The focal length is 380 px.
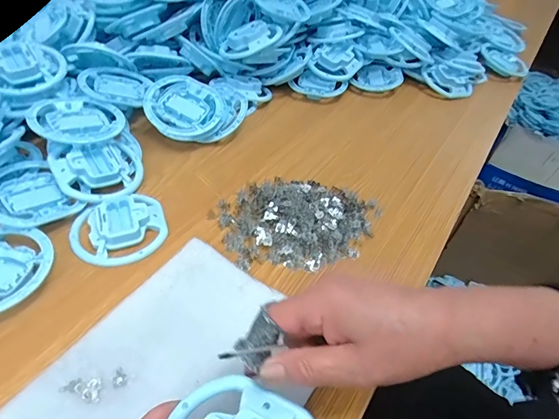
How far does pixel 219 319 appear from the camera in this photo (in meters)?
0.35

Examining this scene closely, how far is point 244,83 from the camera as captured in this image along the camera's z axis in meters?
0.63

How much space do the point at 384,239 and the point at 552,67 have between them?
6.734 feet

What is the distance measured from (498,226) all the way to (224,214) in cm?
86.9

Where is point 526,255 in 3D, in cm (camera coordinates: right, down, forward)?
(65.1, 12.0, 100.5)

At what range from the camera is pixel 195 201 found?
1.534 ft

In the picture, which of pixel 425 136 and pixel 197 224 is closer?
pixel 197 224

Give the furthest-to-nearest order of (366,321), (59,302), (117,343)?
(59,302)
(117,343)
(366,321)

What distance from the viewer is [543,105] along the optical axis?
1387 millimetres

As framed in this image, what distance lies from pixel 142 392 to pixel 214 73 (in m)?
0.52

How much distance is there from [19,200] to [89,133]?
0.11m

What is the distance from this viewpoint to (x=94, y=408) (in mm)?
293

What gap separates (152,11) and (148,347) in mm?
522

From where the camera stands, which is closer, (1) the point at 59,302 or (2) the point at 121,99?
(1) the point at 59,302

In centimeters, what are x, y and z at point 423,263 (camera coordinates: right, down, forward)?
(16.4, 6.2, 43.5)

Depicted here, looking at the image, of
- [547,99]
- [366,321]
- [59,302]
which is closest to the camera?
[366,321]

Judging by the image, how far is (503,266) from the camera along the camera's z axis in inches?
40.76

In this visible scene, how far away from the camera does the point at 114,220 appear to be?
1.367 feet

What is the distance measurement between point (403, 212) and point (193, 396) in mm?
349

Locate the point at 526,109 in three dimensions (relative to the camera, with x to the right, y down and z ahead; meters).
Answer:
(0.896, -0.364, 1.384)

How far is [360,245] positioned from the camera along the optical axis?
445 millimetres

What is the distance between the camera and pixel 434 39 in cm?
70.8

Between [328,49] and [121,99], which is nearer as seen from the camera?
[121,99]
